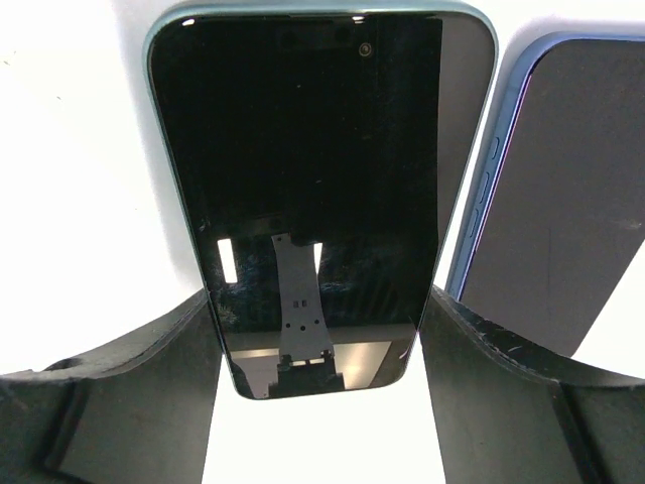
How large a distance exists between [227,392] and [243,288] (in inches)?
3.70

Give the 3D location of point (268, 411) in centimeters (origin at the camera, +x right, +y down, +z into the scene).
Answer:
(-3.0, 8.6, 20.1)

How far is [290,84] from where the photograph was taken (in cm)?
8.5

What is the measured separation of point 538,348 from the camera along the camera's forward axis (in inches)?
3.39

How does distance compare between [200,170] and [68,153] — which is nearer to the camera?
[200,170]

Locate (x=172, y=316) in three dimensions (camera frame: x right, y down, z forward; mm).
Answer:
(-42, 19, 107)

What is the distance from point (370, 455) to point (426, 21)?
0.235 meters

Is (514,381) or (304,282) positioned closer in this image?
(514,381)

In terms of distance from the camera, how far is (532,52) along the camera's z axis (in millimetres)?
111

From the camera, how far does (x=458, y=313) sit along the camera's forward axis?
10.7 centimetres

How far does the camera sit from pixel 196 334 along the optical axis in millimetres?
107

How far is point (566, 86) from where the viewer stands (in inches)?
4.47

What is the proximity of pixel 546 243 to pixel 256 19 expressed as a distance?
0.126 m

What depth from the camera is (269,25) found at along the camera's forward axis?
78 mm

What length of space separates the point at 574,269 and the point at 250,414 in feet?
0.539

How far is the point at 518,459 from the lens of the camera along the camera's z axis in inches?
2.76

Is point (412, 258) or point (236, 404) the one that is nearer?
point (412, 258)
